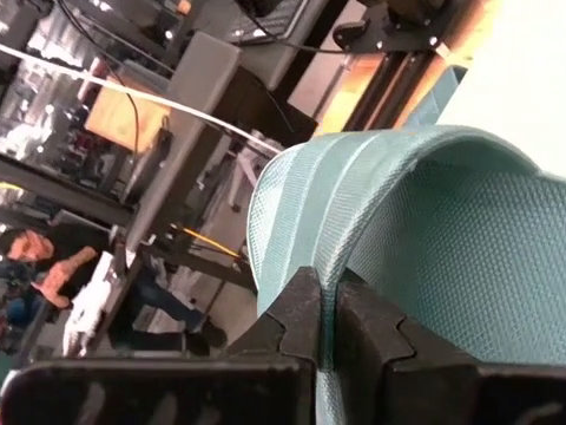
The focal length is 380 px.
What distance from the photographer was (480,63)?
8.07 inches

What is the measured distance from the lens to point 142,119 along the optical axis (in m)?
0.904

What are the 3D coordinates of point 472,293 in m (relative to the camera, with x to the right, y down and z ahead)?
(0.067, 0.029, 0.133)

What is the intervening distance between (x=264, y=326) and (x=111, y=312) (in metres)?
1.671

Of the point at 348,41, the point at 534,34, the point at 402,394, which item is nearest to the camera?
the point at 402,394

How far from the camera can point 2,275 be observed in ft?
9.661

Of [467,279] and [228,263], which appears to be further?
[228,263]

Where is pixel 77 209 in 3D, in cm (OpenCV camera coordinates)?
(-42.1, -0.6, 78.4)

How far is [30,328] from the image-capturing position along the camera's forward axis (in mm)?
2880

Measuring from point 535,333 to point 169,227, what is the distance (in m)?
0.747

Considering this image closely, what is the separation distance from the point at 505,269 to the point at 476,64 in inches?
5.18

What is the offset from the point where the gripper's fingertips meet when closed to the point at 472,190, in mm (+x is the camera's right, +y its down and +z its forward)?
(54, -28, 23)

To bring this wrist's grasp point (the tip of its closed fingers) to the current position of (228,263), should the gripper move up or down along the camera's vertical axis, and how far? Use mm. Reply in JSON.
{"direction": "down", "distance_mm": 281}

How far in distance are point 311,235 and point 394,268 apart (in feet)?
0.169

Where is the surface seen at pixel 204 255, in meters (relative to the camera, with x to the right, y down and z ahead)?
(-0.474, 0.261, 2.320)

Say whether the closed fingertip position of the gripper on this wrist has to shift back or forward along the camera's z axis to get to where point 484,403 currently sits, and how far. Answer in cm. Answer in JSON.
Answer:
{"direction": "back", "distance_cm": 7.4}

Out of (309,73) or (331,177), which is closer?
(331,177)

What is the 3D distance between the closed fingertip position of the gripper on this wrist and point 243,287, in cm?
209.0

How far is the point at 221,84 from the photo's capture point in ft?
2.329

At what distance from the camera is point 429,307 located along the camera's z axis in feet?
0.462

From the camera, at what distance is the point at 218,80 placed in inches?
28.53

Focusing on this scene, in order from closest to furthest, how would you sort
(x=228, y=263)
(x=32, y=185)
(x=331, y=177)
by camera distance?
1. (x=331, y=177)
2. (x=32, y=185)
3. (x=228, y=263)

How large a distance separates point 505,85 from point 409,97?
11.91 inches

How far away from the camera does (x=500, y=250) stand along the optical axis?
12.8cm

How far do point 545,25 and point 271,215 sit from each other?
0.165 m

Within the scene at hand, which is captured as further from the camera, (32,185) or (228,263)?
(228,263)

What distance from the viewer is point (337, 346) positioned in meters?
0.087
